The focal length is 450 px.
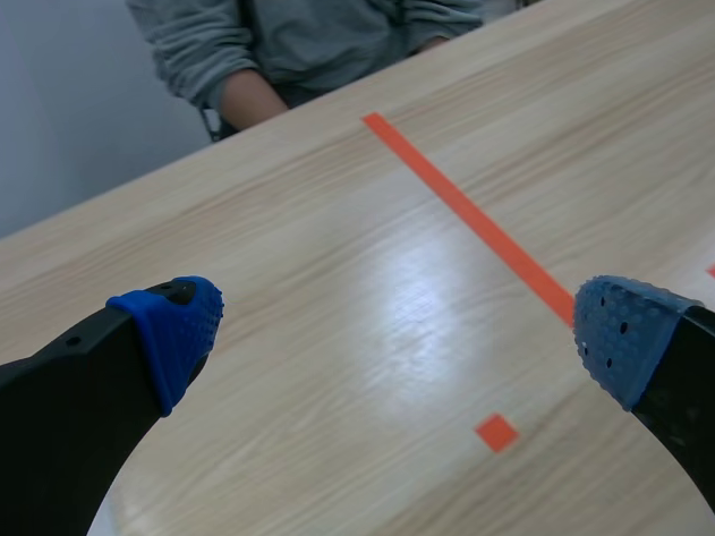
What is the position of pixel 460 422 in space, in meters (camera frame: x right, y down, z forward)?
(0.066, 0.100, 0.284)

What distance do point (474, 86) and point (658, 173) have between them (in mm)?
202

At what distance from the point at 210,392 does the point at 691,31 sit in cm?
61.9

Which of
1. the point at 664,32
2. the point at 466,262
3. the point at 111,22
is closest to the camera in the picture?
the point at 466,262

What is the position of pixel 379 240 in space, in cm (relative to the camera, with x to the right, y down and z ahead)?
(1.8, -2.3, 37.5)

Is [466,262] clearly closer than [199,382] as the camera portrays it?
No

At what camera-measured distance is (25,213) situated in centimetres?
81.0

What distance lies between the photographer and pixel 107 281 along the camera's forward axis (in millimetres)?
385

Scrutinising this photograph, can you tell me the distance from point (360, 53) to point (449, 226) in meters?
0.42

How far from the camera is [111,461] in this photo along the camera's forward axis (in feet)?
0.26

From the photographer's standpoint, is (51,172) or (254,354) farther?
(51,172)

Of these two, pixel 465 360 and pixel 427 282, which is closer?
pixel 465 360

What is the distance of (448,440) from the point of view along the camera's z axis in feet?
0.91

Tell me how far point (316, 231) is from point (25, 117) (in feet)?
2.30

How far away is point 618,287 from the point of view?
9.2cm

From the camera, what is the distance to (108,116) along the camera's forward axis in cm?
85.3

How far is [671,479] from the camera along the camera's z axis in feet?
0.82

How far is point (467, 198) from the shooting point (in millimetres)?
390

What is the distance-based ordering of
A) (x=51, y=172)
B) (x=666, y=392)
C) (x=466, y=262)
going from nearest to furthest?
(x=666, y=392) → (x=466, y=262) → (x=51, y=172)

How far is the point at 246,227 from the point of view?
401mm

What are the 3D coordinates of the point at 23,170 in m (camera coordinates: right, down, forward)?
(-0.588, -0.172, 0.787)

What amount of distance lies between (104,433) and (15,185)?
0.91m

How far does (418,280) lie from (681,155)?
268 millimetres
